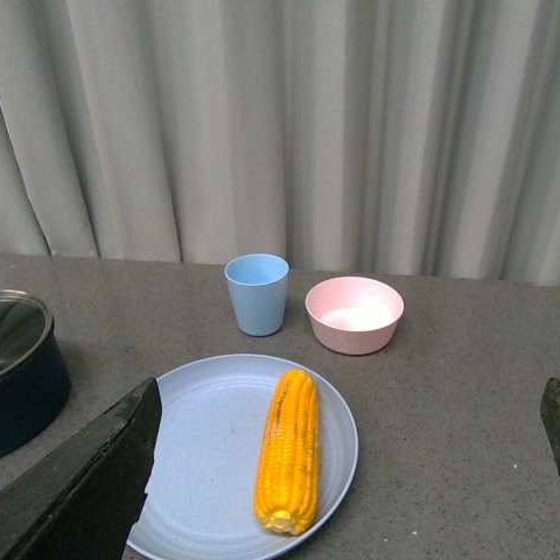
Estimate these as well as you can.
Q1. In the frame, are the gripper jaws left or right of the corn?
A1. right

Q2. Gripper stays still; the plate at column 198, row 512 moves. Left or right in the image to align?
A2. right

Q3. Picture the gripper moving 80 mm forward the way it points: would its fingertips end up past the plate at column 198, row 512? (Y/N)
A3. N.

